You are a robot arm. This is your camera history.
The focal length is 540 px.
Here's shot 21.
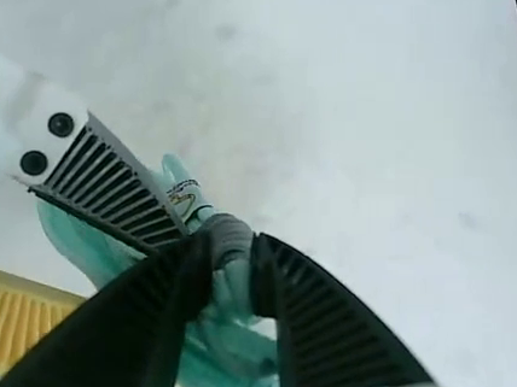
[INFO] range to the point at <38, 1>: 30.4 cm
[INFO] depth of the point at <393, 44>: 40.3 cm
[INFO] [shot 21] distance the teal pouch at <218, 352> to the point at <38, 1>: 25.4 cm
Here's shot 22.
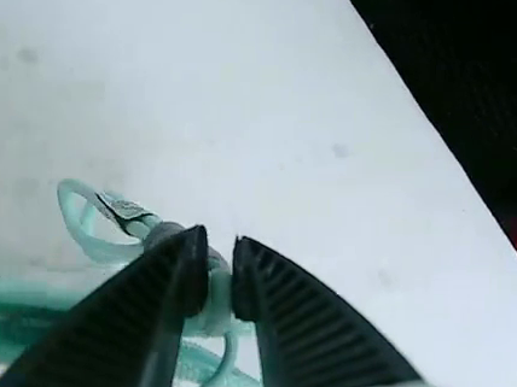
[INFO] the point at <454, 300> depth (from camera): 43.8 cm
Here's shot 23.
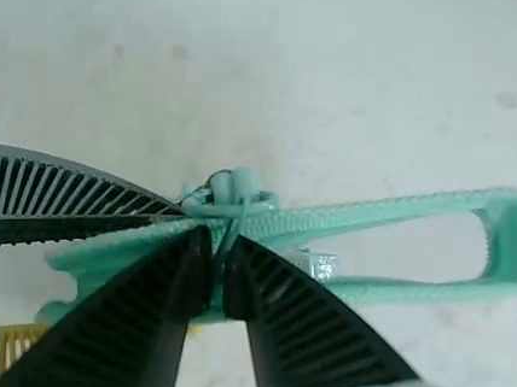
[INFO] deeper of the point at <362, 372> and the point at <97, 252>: The point at <97, 252>
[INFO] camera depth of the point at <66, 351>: 9.2 cm
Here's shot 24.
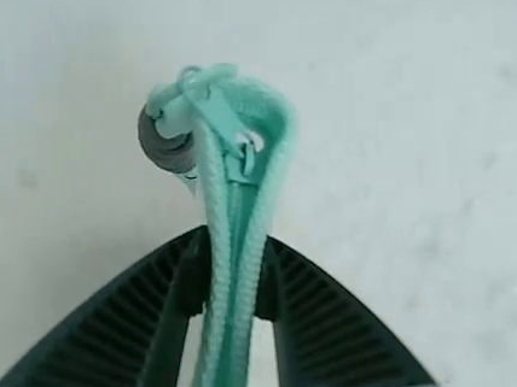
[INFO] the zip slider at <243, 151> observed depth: 14.0 cm
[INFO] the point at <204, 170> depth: 13.8 cm
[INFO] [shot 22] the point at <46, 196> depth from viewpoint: 32.1 cm
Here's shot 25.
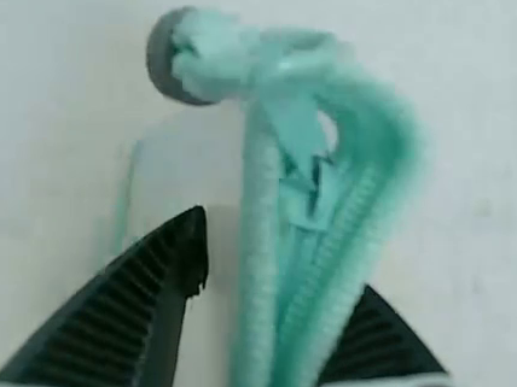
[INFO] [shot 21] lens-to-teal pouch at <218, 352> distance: 13.3 cm
